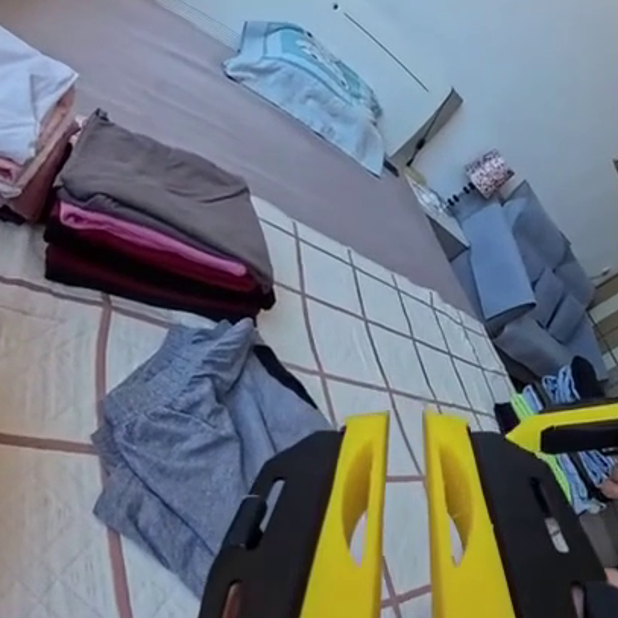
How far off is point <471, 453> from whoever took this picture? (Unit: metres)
0.094 m
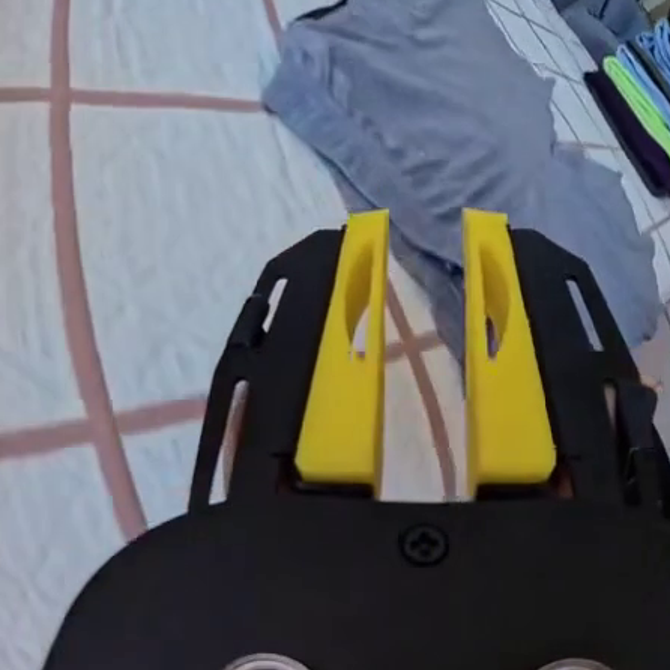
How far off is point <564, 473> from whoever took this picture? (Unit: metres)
0.064 m
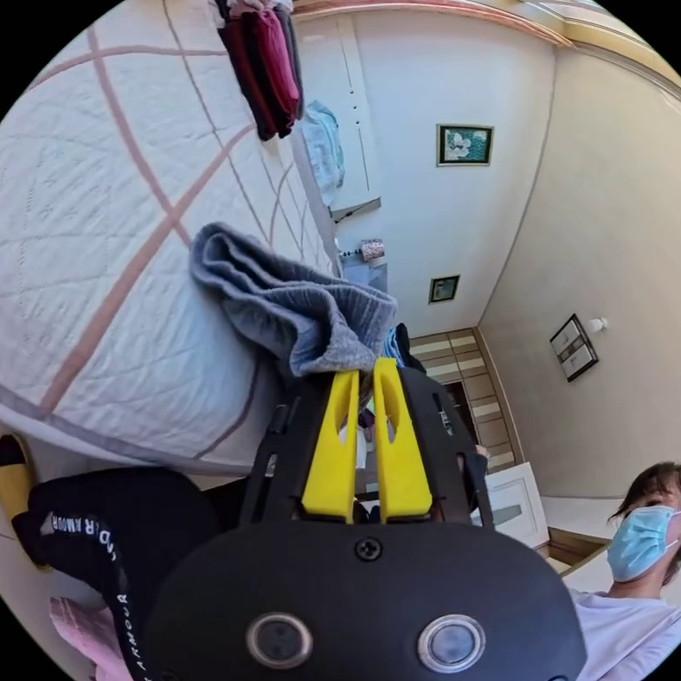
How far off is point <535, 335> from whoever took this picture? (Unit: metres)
2.559 m
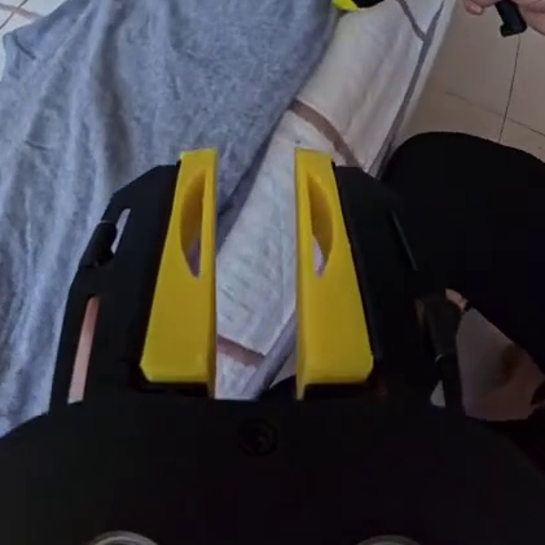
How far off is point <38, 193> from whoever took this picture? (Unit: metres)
0.251 m
